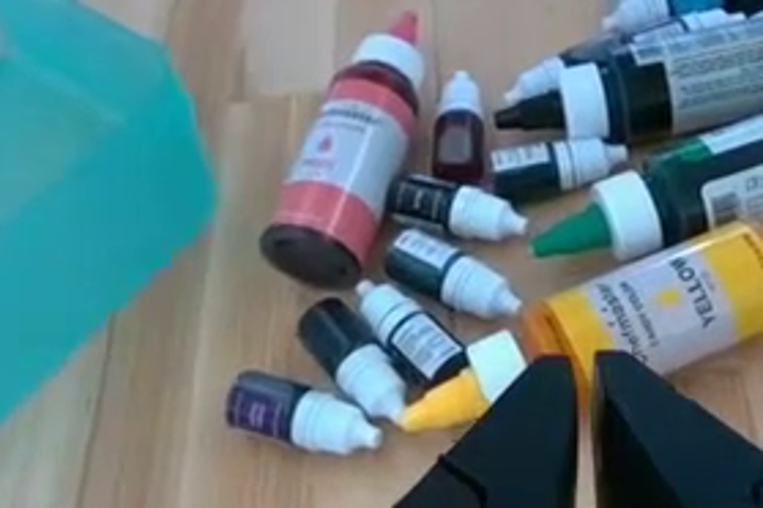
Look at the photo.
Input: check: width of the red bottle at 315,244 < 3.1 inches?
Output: yes
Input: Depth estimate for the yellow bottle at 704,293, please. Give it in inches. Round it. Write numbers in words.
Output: ten inches
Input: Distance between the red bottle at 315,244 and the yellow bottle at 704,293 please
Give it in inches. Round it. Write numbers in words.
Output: five inches
